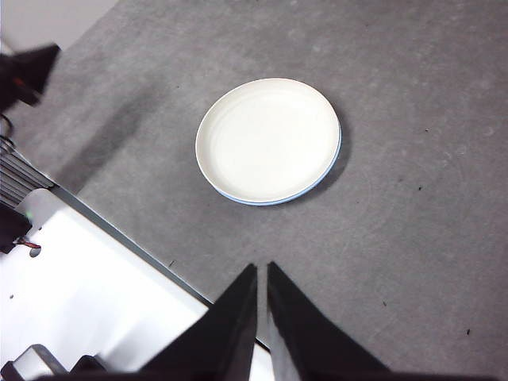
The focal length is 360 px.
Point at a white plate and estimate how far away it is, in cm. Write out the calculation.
Pixel: (268, 136)
Endpoints: (203, 174), (333, 109)
Size in pixels = √((333 − 203)² + (174 − 109)²) = 145 px
Actual size ≈ 20.0 cm
Distance from the camera = focal length × actual size / size in pixels = 360 × 20.0 / 145 = 49.7 cm
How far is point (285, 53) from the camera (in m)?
0.61
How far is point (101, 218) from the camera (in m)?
0.54
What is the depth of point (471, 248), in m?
0.39
